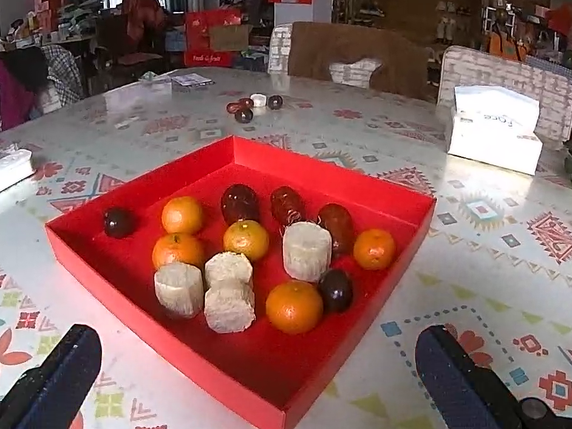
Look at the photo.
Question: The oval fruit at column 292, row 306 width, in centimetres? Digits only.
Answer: 3.3

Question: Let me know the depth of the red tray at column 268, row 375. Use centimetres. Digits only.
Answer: 19.6

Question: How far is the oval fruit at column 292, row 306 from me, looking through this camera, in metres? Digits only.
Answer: 0.208

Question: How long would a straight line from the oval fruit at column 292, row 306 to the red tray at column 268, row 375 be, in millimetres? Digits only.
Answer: 41

